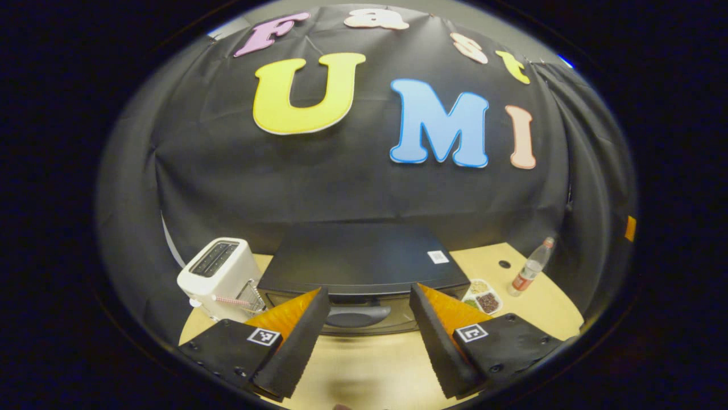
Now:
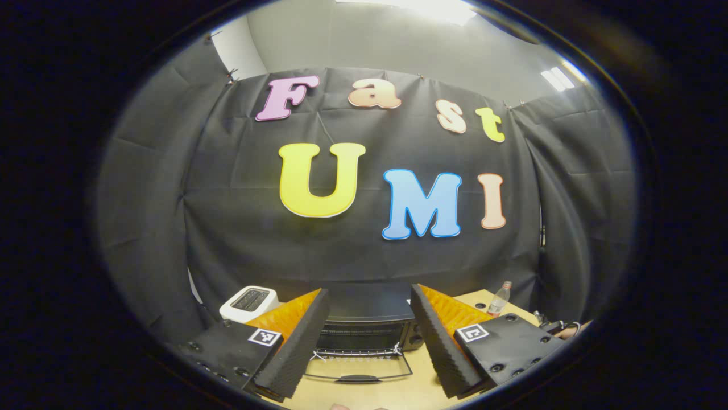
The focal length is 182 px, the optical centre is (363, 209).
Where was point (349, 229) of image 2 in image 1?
[345, 151]
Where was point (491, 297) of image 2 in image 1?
[517, 255]
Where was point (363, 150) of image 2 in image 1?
[362, 58]
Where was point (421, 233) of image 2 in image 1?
[440, 158]
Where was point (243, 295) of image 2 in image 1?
[208, 252]
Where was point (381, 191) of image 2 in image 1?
[388, 102]
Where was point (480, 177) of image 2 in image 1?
[508, 108]
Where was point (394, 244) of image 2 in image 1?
[405, 169]
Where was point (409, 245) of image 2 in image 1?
[425, 173]
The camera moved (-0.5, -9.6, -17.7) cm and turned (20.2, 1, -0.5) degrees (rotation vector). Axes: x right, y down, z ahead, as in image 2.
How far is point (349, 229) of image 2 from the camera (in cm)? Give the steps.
Same point in image 1: (345, 151)
Lens distortion: too large to triangulate
Estimated depth ≈ 68.4 cm
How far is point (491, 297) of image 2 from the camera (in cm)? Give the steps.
Same point in image 1: (517, 255)
Lens distortion: too large to triangulate
Estimated depth ≈ 62.6 cm
